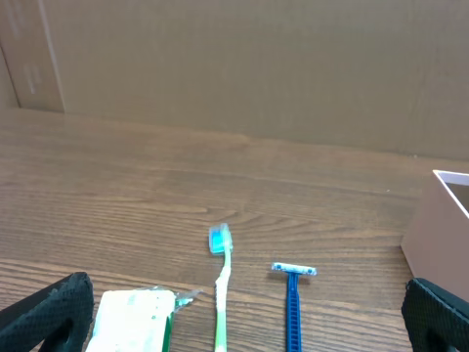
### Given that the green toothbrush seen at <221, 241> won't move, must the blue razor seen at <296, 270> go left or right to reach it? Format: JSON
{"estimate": "left"}

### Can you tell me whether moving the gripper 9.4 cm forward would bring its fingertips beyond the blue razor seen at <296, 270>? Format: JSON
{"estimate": false}

